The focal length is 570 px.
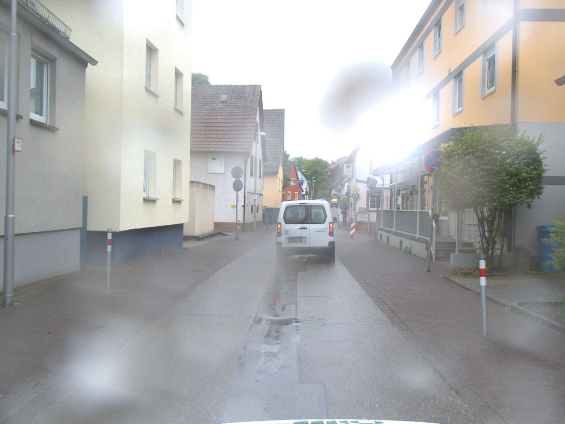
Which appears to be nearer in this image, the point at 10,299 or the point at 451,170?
the point at 10,299

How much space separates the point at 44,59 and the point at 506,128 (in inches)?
378

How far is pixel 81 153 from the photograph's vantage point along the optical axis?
12.5 m

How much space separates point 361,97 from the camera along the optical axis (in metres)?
34.1

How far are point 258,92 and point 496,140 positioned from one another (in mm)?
30077

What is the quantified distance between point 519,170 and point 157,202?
975 cm

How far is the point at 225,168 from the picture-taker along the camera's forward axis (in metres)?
38.3

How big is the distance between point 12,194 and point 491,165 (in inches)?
361

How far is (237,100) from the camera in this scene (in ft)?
134

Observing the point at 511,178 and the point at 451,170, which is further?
the point at 451,170

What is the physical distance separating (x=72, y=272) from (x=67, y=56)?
4.19 metres

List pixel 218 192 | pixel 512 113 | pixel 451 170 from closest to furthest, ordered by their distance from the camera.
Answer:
1. pixel 451 170
2. pixel 512 113
3. pixel 218 192

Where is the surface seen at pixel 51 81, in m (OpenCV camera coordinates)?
(-4.38, -2.36, 11.05)

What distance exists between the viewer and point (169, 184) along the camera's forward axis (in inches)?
695

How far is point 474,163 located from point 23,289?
30.4 feet

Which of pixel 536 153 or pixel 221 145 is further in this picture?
pixel 221 145

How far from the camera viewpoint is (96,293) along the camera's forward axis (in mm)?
9845

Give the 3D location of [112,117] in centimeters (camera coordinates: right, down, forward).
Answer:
(-398, -212, 1352)

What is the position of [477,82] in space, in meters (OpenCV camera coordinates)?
(6.03, -3.81, 17.38)

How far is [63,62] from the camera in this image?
37.3 ft

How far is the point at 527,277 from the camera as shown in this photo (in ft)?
40.5

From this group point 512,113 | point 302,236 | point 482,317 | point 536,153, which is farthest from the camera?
point 302,236

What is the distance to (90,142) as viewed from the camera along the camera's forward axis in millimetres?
13538
